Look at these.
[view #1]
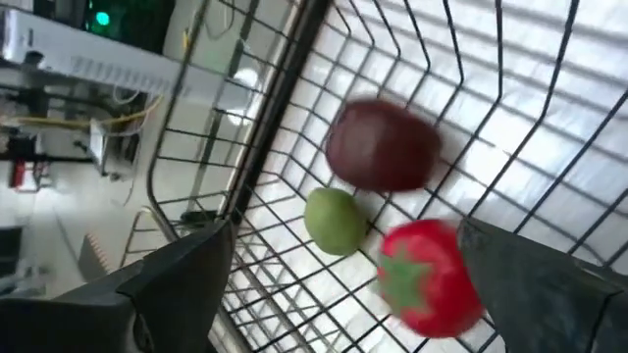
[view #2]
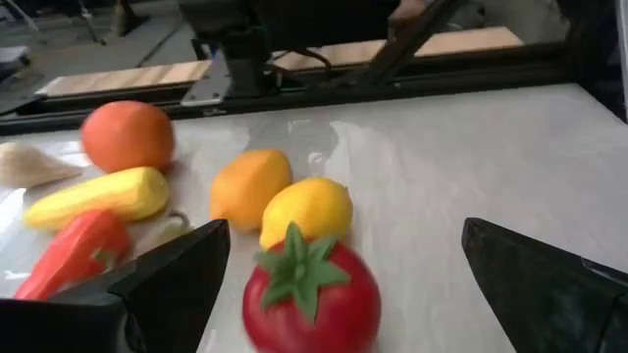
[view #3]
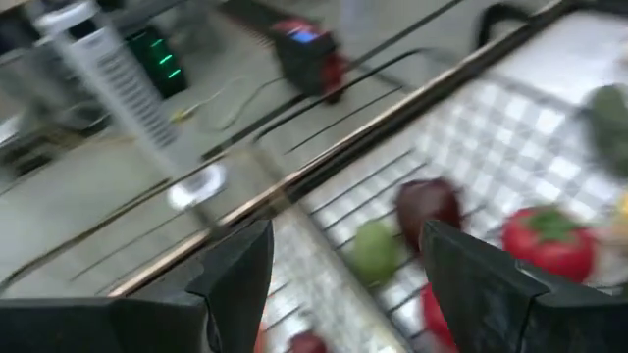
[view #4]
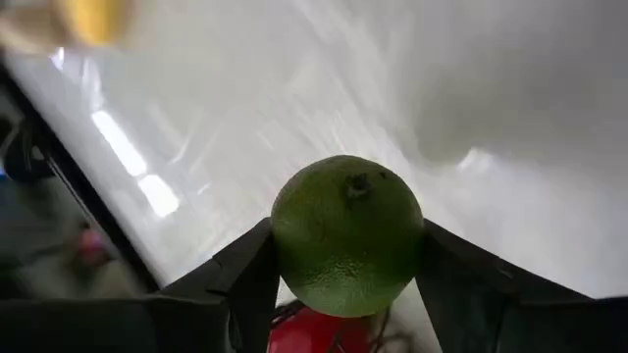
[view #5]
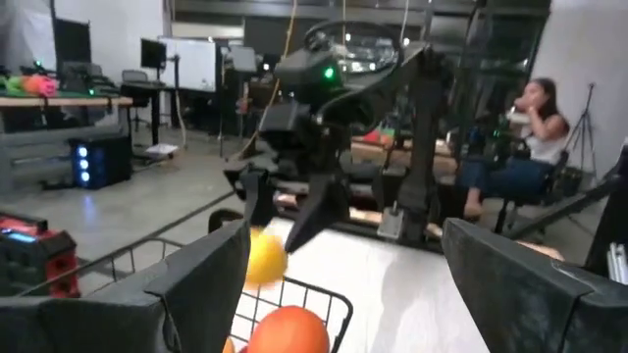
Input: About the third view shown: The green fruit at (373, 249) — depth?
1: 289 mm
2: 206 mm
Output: 1
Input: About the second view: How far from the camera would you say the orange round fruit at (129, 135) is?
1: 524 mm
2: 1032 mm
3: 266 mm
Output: 3
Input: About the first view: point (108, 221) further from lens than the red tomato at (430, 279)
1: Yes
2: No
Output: 1
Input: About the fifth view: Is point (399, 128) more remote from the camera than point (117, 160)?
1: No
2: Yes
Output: 1
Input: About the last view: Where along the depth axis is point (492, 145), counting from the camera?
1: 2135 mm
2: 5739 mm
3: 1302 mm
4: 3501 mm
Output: 1
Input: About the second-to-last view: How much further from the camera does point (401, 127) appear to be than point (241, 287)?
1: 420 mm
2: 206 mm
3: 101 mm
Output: 3
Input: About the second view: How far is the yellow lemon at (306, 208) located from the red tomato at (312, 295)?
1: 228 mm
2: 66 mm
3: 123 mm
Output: 2
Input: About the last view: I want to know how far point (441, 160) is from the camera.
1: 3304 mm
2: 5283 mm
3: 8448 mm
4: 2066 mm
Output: 4
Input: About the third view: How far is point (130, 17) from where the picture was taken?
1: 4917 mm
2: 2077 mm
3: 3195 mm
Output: 2
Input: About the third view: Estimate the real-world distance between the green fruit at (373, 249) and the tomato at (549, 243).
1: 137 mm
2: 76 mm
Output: 1
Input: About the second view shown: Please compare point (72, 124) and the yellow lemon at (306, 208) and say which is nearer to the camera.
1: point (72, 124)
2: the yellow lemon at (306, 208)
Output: 2
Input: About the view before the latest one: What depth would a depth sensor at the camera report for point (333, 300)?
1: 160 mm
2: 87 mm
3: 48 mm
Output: 2
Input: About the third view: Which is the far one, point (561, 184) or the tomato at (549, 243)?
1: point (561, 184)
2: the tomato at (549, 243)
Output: 1
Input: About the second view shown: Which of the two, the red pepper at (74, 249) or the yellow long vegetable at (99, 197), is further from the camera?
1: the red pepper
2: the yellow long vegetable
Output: 2
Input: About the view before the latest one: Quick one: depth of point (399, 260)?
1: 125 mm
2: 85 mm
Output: 2
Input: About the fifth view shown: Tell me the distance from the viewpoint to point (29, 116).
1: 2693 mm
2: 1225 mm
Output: 1
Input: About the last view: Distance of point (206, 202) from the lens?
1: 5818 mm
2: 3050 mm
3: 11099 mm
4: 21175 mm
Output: 2
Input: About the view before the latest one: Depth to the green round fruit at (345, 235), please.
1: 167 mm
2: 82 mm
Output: 2
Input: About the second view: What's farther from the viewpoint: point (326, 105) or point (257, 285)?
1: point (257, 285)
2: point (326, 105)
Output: 2
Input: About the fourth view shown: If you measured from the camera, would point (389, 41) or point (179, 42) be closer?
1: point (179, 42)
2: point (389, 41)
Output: 2
